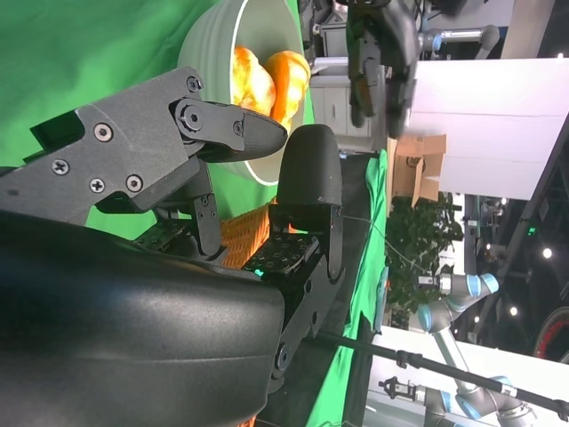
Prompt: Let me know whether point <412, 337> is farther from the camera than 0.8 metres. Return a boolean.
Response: true

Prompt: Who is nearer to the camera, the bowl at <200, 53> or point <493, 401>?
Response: the bowl at <200, 53>

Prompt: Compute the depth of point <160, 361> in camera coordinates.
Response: 0.08 metres

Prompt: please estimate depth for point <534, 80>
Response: 2.11 metres

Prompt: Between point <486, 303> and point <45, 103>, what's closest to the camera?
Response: point <45, 103>

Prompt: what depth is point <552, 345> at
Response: 4.79 metres

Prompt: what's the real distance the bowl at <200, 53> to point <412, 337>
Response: 1.93 metres

